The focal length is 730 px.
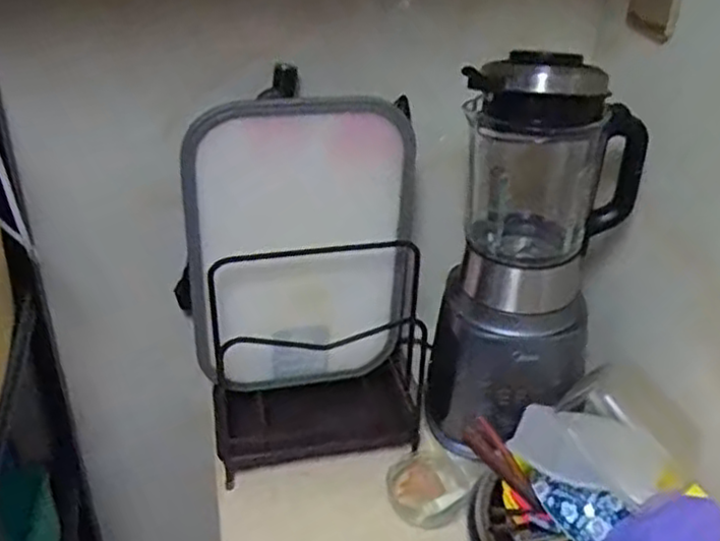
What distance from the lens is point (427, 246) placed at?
44.76 inches

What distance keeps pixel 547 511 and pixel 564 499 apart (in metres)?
0.024

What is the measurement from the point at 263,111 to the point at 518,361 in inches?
16.80

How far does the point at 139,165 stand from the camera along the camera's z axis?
2.724 feet

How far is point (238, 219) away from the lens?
82.2 centimetres

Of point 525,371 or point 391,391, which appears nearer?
point 525,371

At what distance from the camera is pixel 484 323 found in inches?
36.13

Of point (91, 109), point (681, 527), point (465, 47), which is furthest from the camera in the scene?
point (465, 47)

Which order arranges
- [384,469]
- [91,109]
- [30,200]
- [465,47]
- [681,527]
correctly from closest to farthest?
[91,109] → [681,527] → [30,200] → [384,469] → [465,47]

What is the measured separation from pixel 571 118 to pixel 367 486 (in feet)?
1.722

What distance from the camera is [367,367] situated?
3.362 ft

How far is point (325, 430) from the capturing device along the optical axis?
98.9 centimetres

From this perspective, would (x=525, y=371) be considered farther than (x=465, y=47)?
No

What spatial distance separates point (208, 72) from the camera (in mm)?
819

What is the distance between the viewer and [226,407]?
3.183 feet

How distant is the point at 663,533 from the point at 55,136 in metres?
0.711

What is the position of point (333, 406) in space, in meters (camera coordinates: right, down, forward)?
(-0.037, 0.186, 0.998)

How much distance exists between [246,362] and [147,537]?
1.893 feet

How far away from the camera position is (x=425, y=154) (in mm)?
1158

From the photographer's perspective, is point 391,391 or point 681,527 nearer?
point 681,527

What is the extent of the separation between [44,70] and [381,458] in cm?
65.7

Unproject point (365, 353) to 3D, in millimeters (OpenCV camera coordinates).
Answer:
(8, 114, 1006)

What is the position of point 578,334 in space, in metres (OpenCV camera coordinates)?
(0.262, 0.076, 0.876)
